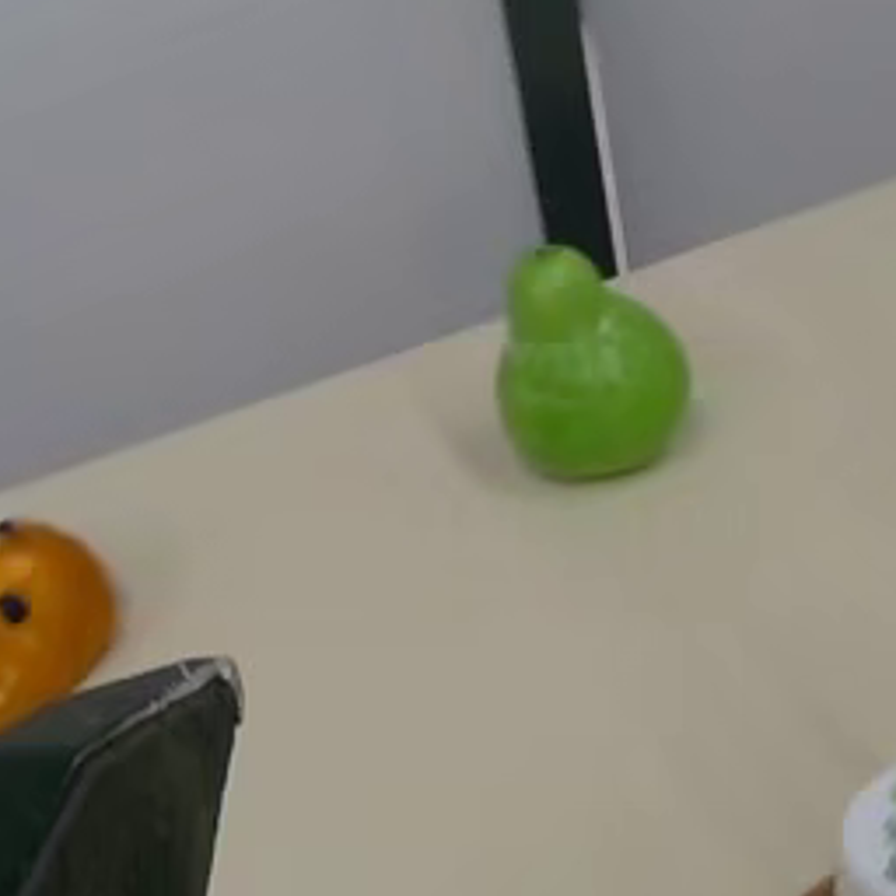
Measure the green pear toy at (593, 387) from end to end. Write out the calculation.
True size ≈ 8.0 cm
Endpoints: (593, 264), (593, 477)
Size in pixels = 477 − 264 = 213 px
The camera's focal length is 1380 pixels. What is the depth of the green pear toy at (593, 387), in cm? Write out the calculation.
Distance from the camera = focal length × true size ÷ size in pixels = 1380 × 8.0 ÷ 213 = 51.8 cm
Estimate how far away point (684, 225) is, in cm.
84.0
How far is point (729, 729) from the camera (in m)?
0.42
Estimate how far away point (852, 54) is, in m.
0.81
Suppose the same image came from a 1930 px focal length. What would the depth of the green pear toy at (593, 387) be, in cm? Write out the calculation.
Distance from the camera = focal length × true size ÷ size in pixels = 1930 × 8.0 ÷ 213 = 72.5 cm
